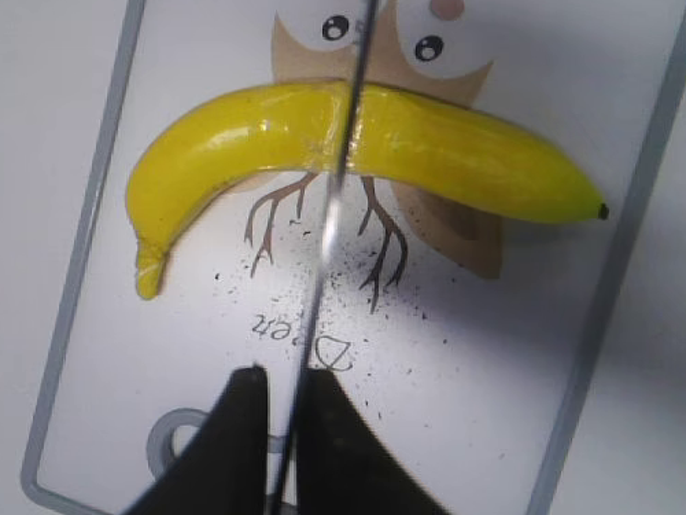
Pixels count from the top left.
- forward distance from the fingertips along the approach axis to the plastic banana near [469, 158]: 13.8 cm
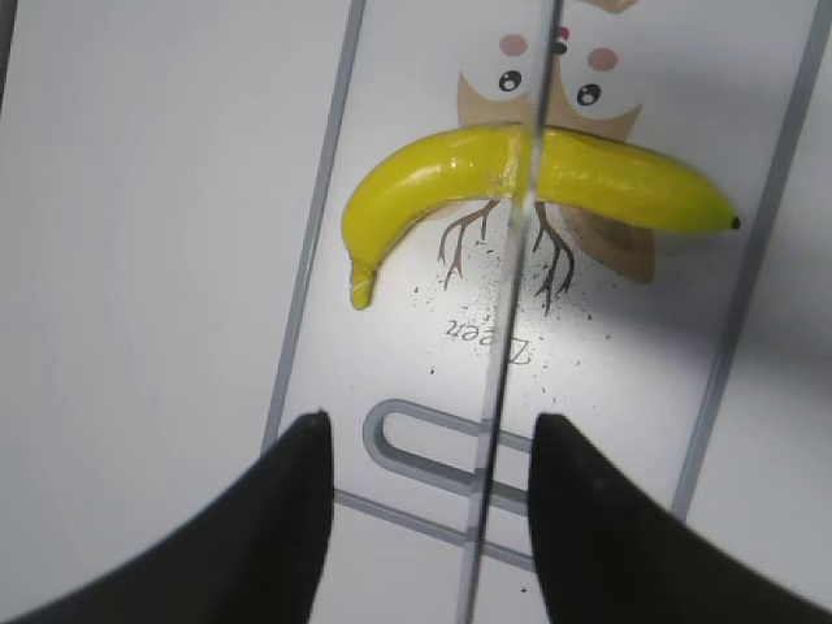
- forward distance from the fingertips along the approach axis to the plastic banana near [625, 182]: 18.0 cm
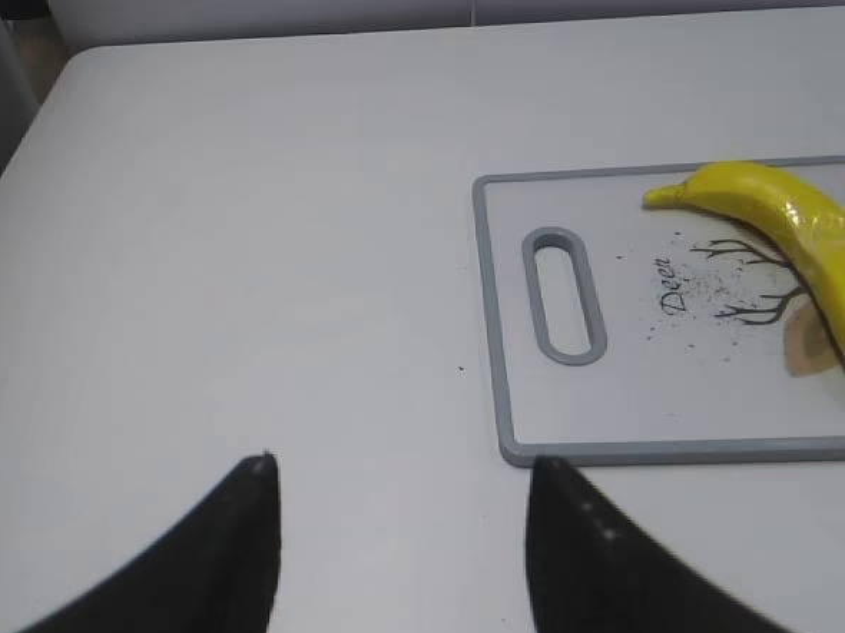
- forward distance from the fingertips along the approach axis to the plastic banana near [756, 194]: 34.1 cm
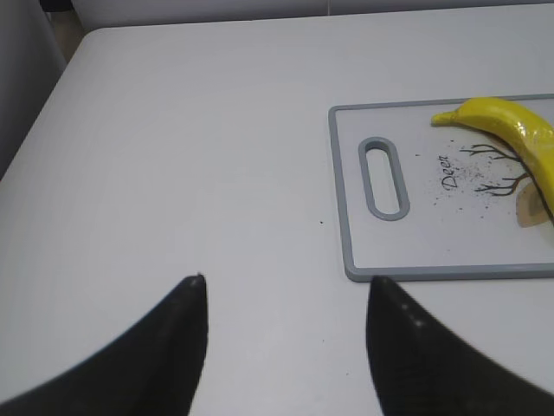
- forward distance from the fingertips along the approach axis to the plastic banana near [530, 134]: 31.5 cm
